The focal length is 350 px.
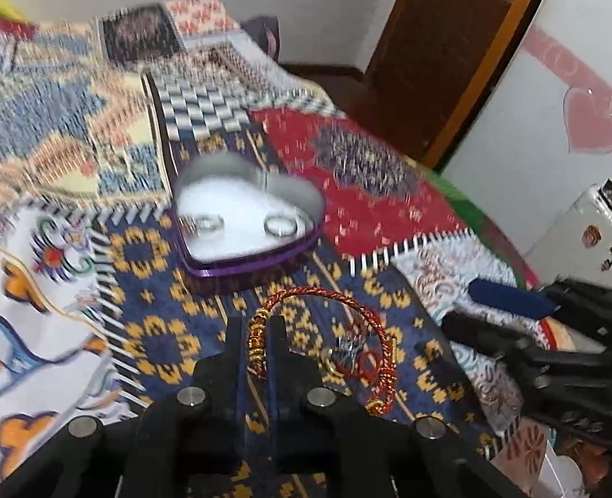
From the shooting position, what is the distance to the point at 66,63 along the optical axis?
37.6cm

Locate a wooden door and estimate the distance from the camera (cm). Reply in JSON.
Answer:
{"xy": [458, 12], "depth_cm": 134.5}

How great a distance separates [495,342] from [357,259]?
116 mm

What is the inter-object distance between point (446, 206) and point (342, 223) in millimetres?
133

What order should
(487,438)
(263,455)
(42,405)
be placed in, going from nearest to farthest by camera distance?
(42,405) → (263,455) → (487,438)

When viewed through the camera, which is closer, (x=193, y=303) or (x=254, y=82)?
(x=193, y=303)

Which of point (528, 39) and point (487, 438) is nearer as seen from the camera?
point (487, 438)

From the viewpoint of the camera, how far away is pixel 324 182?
294mm

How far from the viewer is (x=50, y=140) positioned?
8.16 inches

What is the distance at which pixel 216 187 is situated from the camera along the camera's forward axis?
0.24 meters

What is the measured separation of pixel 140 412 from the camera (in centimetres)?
12.7

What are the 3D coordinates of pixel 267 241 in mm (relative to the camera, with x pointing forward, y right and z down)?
(207, -22, -4)

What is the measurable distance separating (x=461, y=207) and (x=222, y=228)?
0.26 meters

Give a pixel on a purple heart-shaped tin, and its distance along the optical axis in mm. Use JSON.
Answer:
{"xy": [252, 259], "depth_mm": 193}

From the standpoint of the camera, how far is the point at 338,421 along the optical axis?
7.3 centimetres

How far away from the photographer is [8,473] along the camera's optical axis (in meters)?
0.08

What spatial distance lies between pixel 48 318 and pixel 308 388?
0.488 feet

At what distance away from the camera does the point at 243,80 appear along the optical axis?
495 millimetres

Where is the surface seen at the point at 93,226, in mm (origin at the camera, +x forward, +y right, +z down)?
(203, -141, -14)
